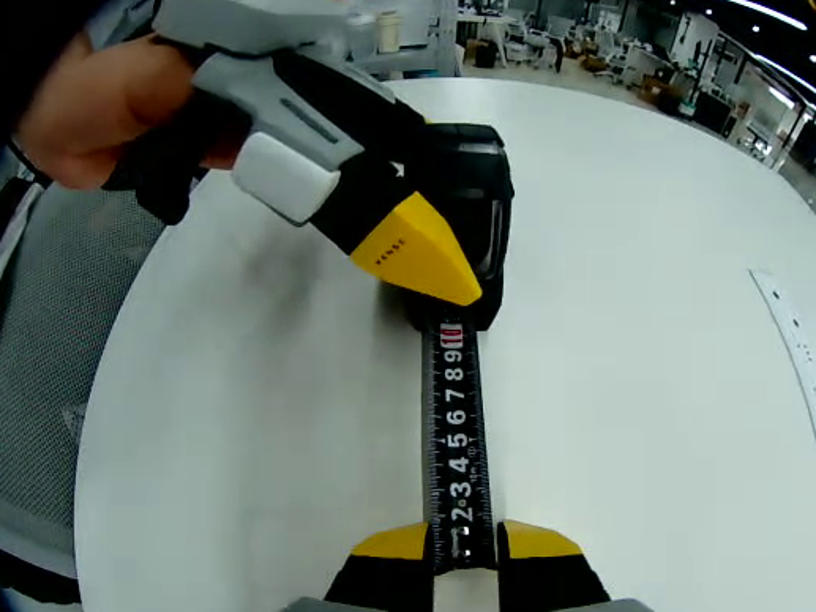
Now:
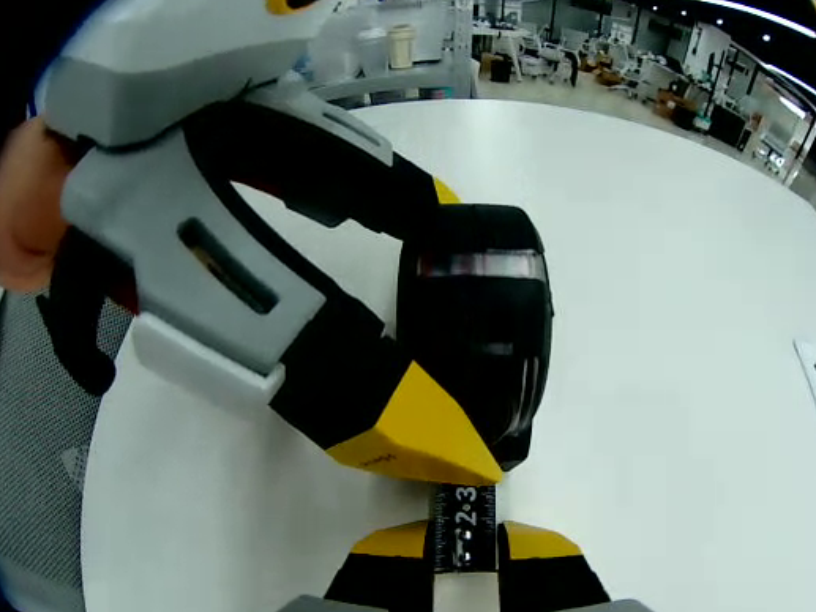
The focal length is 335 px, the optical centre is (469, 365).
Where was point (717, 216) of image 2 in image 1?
[678, 172]
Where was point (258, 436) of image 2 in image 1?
[269, 322]
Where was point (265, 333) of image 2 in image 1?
[333, 151]
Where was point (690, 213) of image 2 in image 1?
[651, 167]
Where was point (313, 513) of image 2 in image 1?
[316, 376]
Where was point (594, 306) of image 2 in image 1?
[557, 224]
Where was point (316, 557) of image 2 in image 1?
[315, 414]
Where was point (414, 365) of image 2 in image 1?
[417, 193]
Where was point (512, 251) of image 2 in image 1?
[480, 142]
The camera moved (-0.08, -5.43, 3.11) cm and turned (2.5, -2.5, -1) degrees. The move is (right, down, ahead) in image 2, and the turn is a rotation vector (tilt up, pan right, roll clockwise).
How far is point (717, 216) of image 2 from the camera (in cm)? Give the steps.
Match in image 1: (678, 172)
Lens distortion: too large to triangulate
Estimated depth ≈ 26.3 cm
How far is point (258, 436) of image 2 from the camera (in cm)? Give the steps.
Match in image 1: (269, 322)
Lens distortion: too large to triangulate
Estimated depth ≈ 14.1 cm
